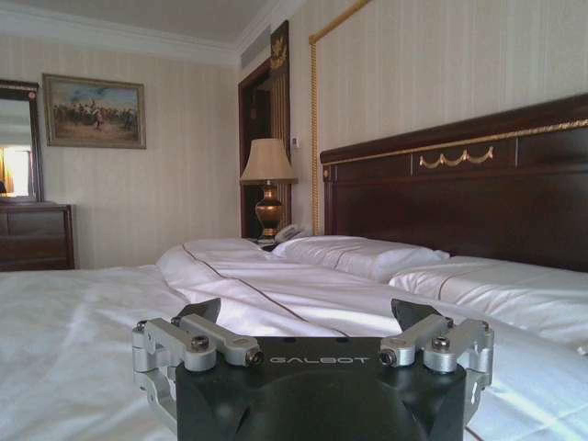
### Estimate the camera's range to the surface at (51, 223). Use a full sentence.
Looking through the camera, the surface at (51, 223) is about 2687 mm away.

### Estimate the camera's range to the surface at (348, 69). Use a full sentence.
Looking through the camera, the surface at (348, 69) is about 2064 mm away.

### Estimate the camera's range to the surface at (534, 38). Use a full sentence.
Looking through the camera, the surface at (534, 38) is about 1178 mm away.

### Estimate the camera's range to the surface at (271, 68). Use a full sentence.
Looking through the camera, the surface at (271, 68) is about 2949 mm away.

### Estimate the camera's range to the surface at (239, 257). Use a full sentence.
Looking through the camera, the surface at (239, 257) is about 1292 mm away.

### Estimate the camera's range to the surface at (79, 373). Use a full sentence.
Looking through the camera, the surface at (79, 373) is about 602 mm away.

